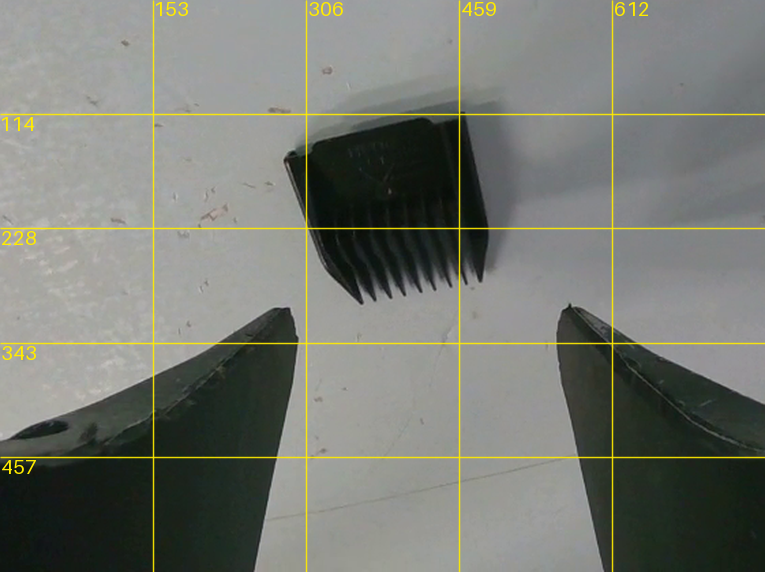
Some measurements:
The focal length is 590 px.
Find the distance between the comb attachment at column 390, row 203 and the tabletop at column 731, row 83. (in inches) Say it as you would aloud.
four inches
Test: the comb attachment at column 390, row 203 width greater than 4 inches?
no
